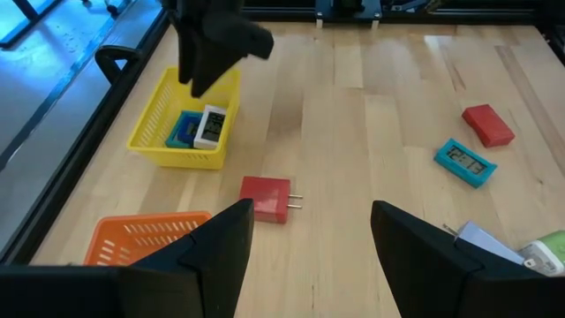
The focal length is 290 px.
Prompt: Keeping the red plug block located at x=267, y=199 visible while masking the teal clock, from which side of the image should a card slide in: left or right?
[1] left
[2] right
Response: 2

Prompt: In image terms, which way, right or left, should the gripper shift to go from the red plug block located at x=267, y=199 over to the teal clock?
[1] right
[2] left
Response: 1

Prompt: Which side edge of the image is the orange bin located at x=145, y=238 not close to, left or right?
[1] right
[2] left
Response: 1

